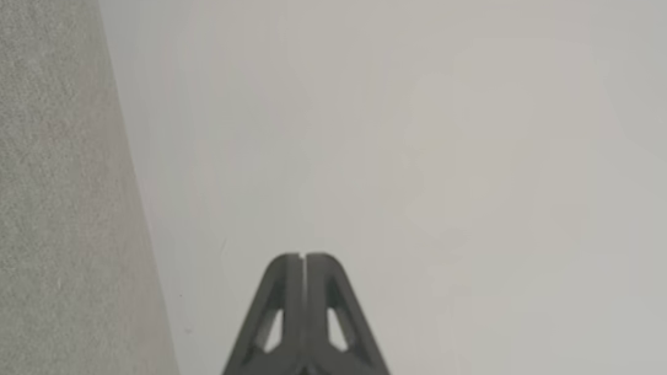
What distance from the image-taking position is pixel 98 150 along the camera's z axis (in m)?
0.338

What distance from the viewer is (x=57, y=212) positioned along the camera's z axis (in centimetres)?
28.0

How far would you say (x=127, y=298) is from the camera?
1.240ft

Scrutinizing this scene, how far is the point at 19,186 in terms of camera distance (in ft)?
0.809

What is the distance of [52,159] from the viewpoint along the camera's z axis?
279 mm

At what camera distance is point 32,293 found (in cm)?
25.6

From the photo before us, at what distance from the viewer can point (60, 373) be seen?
279 mm

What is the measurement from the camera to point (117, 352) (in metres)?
0.353

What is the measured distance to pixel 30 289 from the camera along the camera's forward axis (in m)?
0.254
